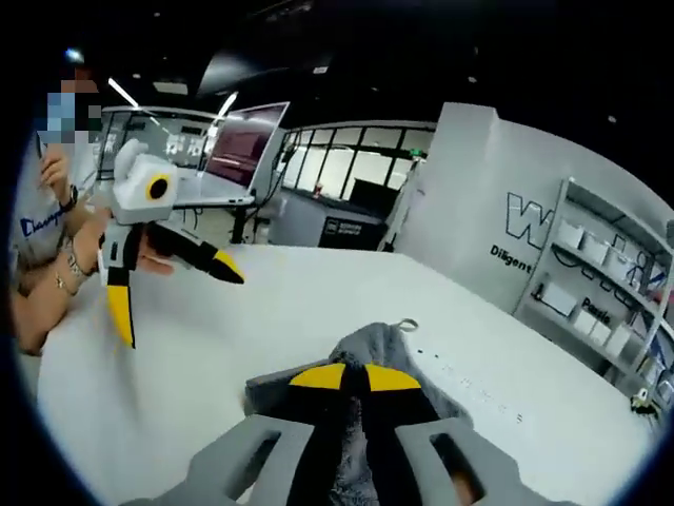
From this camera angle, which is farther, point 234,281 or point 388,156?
point 388,156

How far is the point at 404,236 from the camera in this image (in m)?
2.727

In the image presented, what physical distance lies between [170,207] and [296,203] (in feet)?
7.794

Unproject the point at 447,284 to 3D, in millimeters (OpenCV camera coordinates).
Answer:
(392, 83, 833)

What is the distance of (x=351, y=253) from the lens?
0.802 metres

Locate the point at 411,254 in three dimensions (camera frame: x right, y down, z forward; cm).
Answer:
(77.1, -10.8, 270.7)

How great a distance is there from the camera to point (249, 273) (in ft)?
1.401

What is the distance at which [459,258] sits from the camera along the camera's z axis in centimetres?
234.9

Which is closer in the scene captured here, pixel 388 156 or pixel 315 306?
pixel 315 306

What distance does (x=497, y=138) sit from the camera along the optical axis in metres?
1.889

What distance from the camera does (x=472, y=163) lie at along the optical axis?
2.111 meters

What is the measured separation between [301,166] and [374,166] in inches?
98.83

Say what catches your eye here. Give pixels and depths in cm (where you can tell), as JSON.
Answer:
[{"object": "screen", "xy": [248, 143], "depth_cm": 45.8}, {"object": "grey towel", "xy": [384, 339]}, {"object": "table", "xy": [305, 306], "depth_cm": 38.9}]

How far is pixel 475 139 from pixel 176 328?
2.928 metres

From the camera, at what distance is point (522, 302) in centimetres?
142.3

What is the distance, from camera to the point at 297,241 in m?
2.433

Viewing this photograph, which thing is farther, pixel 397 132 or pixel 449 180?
pixel 397 132

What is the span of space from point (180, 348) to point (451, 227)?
8.656ft
